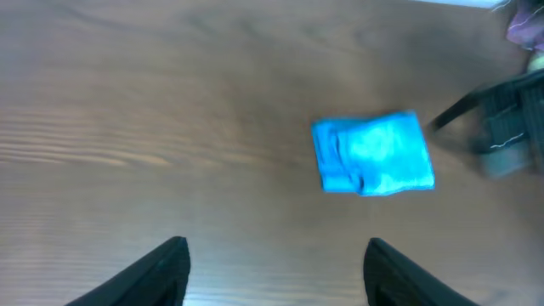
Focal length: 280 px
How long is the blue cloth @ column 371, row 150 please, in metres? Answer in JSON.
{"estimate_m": 0.159}
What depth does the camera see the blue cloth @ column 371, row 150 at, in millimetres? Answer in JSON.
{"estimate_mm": 394}
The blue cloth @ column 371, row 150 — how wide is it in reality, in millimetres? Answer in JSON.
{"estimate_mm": 110}
